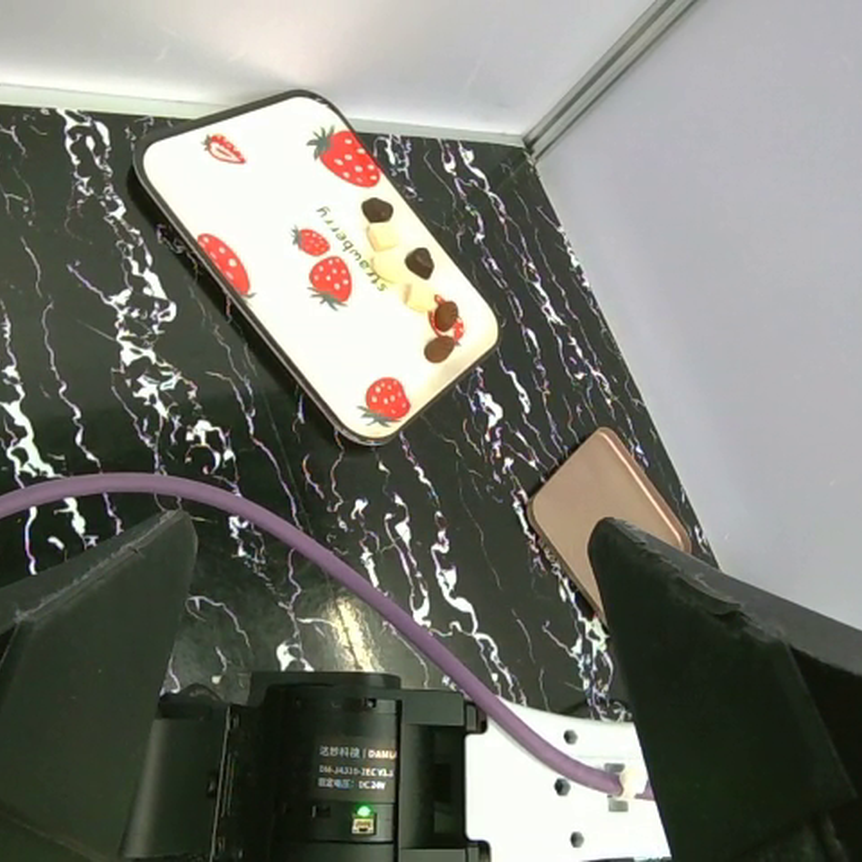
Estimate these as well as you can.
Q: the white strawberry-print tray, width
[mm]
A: About 353 mm
